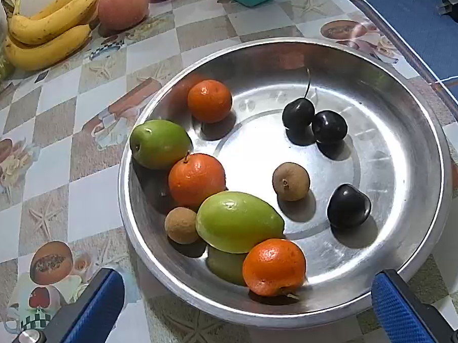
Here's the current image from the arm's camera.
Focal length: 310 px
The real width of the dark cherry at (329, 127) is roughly 2.7 cm.
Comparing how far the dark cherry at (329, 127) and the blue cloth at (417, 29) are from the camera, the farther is the blue cloth.
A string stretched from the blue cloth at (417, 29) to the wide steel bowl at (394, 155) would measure 19.6 cm.
